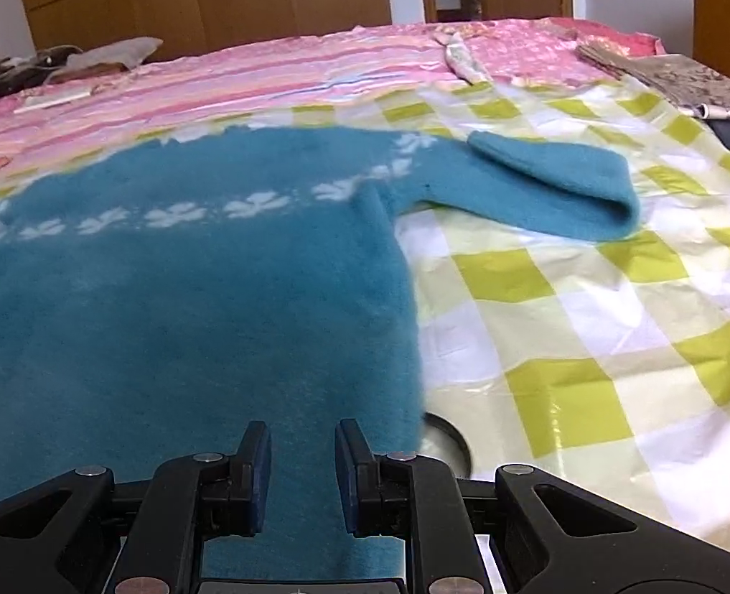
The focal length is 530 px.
Would you say the surface at (192, 234) lies more than 30 centimetres from where the camera is?
A) No
B) Yes
B
By how much does the camera's distance to the surface at (124, 71) exceed its distance to the surface at (276, 268)?
A) 91.0 centimetres
B) 188.5 centimetres
A
Relative to the surface at (491, 249), how far back does the surface at (402, 151) sit?
A) 20.0 centimetres
B) 10.6 centimetres
C) 37.8 centimetres
D) 5.6 centimetres
B
depth from camera for the surface at (489, 50)
A) 92.6 centimetres
B) 129.7 centimetres
A
how far away is the surface at (489, 50) from the surface at (402, 151)
A) 60.8 centimetres
B) 36.6 centimetres
A
From where this photo was taken, how far away is the surface at (628, 8)?
A) 493.4 centimetres
B) 1085.5 centimetres
C) 224.3 centimetres
D) 2388.1 centimetres
C
